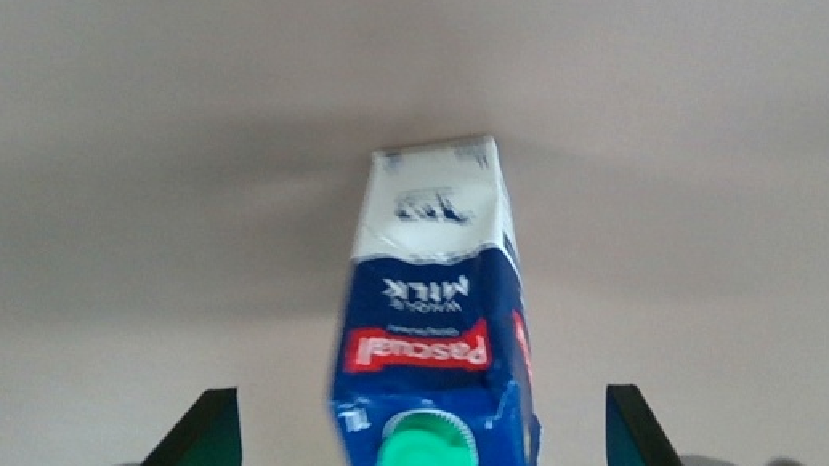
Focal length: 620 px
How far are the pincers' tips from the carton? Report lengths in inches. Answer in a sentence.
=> The gap is 2.6in.
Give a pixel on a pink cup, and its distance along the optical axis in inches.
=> I can't tell, because I don't see any pink cup.
